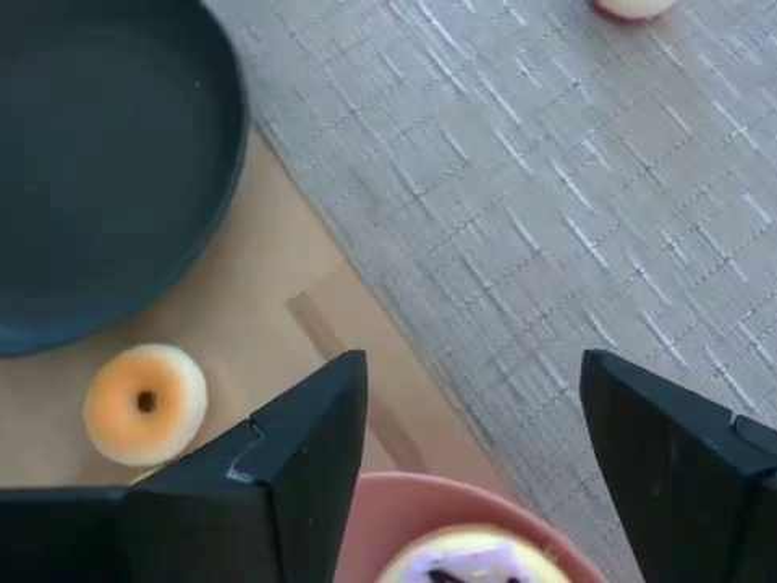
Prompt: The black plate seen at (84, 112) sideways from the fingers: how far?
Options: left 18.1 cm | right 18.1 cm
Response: left 18.1 cm

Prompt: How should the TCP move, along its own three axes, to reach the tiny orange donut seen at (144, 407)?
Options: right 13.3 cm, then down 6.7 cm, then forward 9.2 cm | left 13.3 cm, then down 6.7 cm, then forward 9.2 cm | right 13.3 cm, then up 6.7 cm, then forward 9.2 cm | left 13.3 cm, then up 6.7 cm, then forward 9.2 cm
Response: left 13.3 cm, then down 6.7 cm, then forward 9.2 cm

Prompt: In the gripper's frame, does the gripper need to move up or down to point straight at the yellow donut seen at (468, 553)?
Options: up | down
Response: down

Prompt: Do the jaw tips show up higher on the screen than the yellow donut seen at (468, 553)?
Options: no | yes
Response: yes

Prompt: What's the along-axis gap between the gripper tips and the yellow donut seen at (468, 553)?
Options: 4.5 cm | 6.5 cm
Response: 4.5 cm

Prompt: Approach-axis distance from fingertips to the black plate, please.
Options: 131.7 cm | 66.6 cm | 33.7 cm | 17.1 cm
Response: 17.1 cm

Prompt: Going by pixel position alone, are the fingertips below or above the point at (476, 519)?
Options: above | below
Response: above

